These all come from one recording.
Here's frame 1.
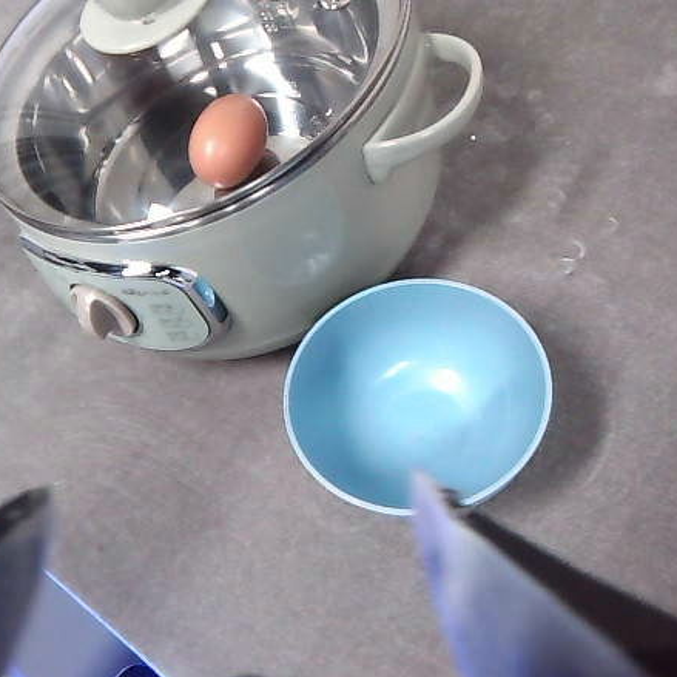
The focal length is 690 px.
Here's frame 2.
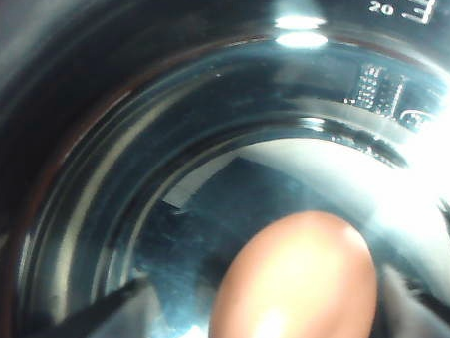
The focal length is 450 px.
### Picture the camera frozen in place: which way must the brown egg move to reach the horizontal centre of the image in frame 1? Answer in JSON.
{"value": "right"}

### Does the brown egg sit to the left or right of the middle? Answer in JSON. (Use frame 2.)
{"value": "right"}

